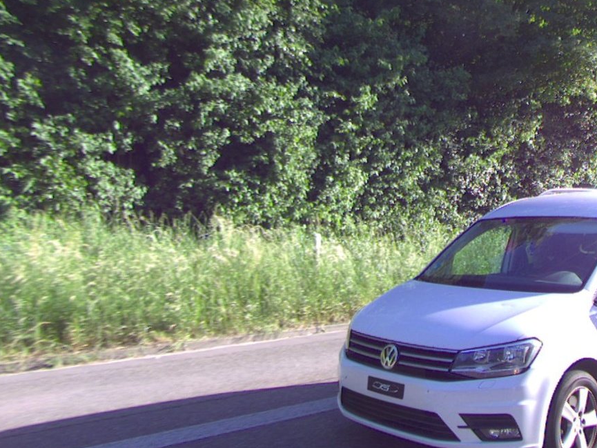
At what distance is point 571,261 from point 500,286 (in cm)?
152

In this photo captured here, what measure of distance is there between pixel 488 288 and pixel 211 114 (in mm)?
8903

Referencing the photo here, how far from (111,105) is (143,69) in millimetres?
906

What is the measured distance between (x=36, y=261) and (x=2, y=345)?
1065mm

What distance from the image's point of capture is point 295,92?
13992 mm

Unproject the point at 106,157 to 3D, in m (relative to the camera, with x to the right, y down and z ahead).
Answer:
(-3.83, -1.29, 14.14)

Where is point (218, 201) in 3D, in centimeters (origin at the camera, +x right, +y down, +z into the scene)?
(-146, -41, 1293)

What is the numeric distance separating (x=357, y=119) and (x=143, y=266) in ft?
25.6

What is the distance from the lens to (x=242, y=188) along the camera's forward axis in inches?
519

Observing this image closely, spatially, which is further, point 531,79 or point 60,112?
point 531,79

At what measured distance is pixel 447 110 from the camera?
16.3m

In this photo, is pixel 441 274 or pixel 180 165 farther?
pixel 180 165

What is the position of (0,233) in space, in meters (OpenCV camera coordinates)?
(-4.46, 0.14, 10.70)

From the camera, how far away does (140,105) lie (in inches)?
464

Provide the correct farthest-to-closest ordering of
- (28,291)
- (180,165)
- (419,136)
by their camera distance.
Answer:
(419,136) > (180,165) > (28,291)

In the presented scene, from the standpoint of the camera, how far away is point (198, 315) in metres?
8.58

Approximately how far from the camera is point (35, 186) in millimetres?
11507

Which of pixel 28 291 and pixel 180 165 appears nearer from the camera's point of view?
pixel 28 291

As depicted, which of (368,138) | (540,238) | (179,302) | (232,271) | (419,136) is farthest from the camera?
(419,136)

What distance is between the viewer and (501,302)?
4509 mm

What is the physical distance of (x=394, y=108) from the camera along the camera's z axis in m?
15.4

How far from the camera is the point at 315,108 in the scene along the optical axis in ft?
46.6

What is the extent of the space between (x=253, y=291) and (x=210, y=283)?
583mm
